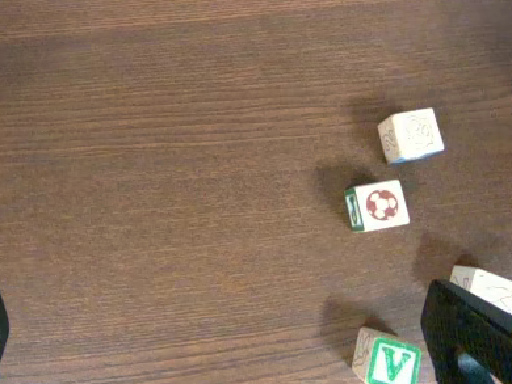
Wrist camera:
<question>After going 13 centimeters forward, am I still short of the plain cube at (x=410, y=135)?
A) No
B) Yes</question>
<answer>B</answer>
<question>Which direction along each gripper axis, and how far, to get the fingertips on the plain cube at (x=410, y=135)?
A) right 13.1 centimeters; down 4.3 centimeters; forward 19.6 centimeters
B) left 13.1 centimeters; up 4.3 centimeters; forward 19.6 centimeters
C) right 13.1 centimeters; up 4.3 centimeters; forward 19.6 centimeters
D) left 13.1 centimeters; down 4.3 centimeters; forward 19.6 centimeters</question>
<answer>A</answer>
